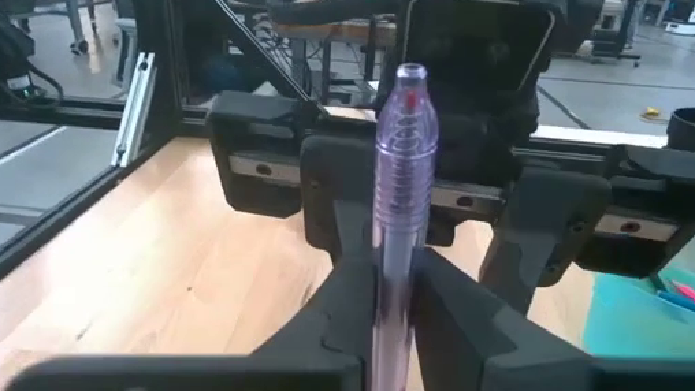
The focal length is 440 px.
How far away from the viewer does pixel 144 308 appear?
0.315m

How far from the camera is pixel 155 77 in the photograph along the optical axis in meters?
0.562

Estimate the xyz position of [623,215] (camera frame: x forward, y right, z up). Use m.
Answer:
(0.162, 0.101, -0.007)

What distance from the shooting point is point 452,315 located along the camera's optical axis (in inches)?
2.86

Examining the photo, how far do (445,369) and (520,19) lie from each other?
0.362 ft

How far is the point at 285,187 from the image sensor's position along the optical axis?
0.195 metres

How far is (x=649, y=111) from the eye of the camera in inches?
123.43

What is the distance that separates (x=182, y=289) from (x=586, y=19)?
30.9 centimetres

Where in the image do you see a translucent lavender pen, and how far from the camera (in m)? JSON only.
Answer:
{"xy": [400, 164], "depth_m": 0.084}

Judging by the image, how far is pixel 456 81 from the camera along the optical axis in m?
0.164

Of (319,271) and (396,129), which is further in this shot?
(319,271)

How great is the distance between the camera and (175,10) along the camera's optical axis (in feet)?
1.780

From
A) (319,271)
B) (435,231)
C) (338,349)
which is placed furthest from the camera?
(319,271)

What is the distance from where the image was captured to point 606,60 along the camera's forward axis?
4560 mm

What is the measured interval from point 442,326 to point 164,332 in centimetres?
27.1

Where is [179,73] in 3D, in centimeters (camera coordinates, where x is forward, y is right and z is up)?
(57.7, -21.8, 15.9)

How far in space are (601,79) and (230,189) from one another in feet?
14.516

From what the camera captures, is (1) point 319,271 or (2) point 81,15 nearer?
(1) point 319,271
